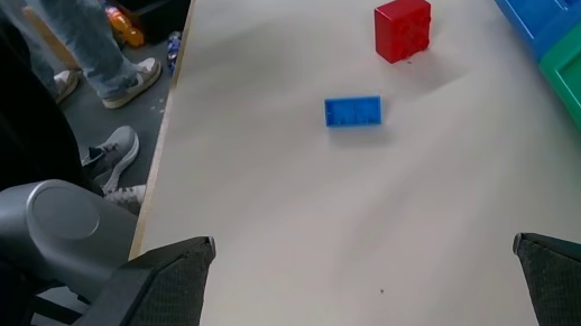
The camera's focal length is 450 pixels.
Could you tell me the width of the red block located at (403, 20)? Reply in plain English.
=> The breadth of the red block located at (403, 20) is about 36 mm.
